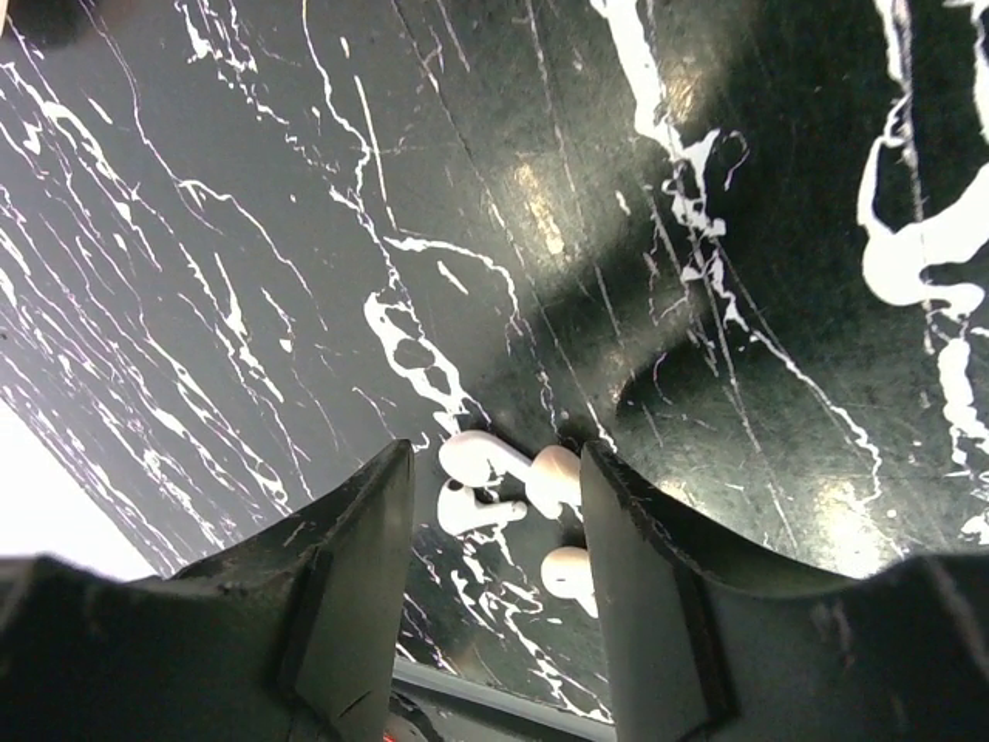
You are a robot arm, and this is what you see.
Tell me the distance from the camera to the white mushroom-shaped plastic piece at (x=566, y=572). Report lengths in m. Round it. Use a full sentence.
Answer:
The depth of the white mushroom-shaped plastic piece at (x=566, y=572) is 0.18 m.
